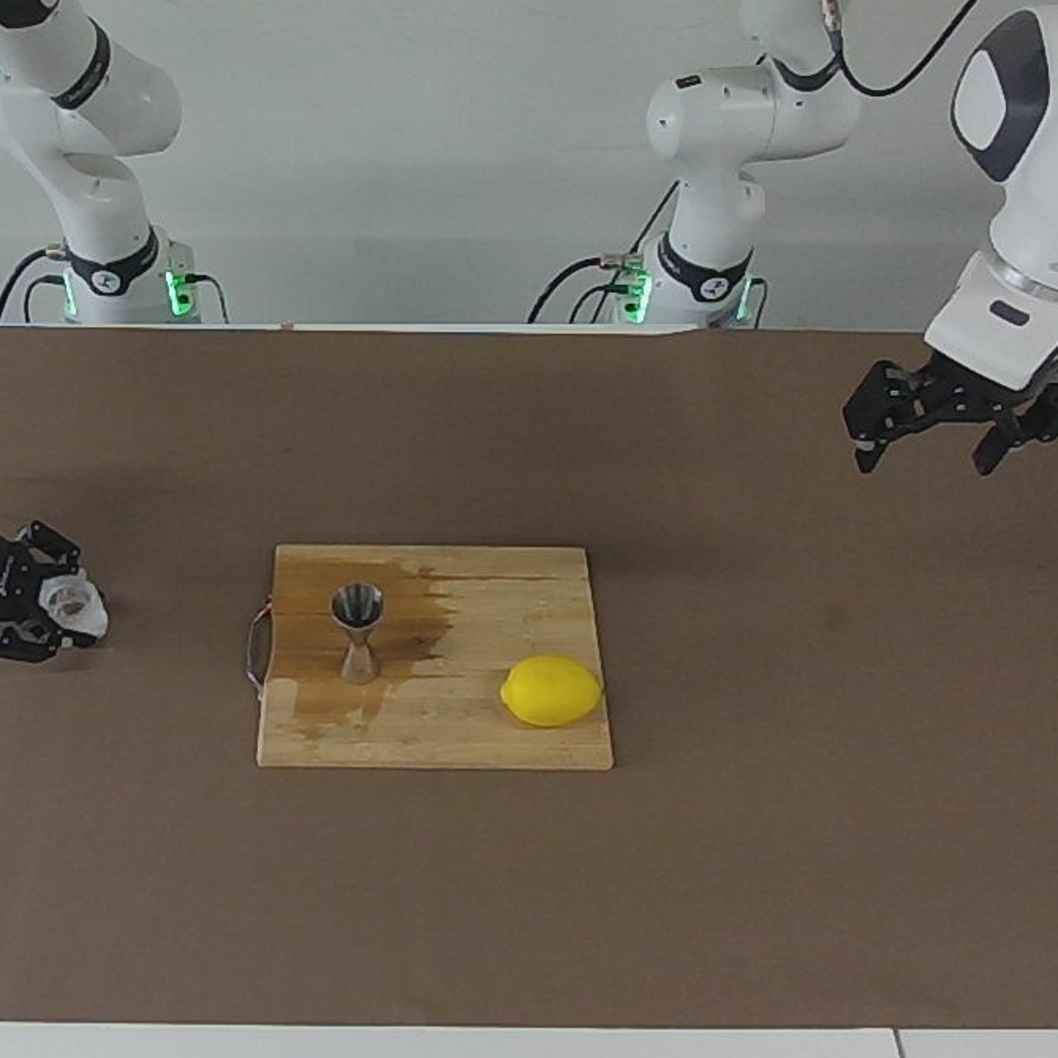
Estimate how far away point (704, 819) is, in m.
0.88
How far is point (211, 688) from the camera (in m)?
0.95
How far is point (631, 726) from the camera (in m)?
0.93
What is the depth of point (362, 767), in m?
0.90
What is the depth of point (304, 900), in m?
0.83
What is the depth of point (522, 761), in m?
0.90
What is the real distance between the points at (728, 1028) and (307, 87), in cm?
149.2
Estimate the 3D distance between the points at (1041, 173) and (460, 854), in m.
0.66
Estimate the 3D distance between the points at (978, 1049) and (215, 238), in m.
1.70
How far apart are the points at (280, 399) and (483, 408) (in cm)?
24.5
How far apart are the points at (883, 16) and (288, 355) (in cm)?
115.3
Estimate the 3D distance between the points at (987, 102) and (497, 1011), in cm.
73.4
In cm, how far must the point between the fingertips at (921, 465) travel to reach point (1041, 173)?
27.0
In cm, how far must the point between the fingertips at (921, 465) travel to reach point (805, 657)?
27.6
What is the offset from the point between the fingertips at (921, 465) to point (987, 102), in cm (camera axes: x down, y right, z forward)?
-21.2, -5.7, -17.8
